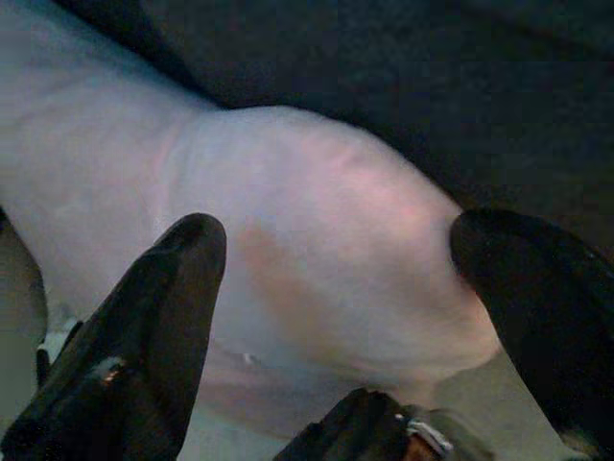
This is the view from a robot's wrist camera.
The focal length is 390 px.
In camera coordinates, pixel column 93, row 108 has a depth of 20.2 centimeters.
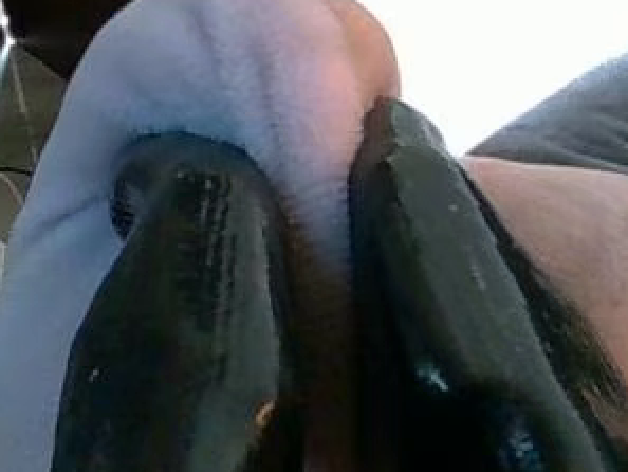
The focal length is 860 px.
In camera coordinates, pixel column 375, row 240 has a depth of 7.2 centimeters.
